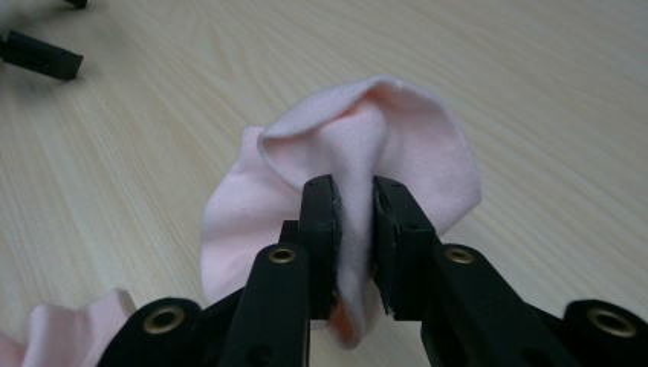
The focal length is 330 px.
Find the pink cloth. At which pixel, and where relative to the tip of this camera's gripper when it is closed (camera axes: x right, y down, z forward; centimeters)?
(359, 153), offset (0.2, -1.5, -1.7)

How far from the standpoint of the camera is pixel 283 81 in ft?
0.863

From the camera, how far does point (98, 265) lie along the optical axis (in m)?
0.187

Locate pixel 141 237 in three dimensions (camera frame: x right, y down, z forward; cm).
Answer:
(-10.7, 3.2, 19.5)

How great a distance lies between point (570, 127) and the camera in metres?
0.238

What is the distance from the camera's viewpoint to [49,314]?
16.1 centimetres

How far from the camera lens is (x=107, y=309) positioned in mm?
168

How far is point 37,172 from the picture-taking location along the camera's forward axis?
0.721 ft

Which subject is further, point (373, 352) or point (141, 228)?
point (141, 228)

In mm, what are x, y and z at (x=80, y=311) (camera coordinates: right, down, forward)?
(-124, 65, 168)

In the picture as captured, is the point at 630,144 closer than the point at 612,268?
No

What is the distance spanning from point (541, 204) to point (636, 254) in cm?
5.4

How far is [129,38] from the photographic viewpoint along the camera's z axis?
0.968ft

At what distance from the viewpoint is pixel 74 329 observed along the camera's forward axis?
0.162m

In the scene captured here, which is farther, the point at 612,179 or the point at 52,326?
the point at 612,179

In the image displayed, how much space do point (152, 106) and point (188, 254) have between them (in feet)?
0.423

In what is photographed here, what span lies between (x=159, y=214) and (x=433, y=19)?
285 mm

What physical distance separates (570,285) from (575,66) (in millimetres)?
192
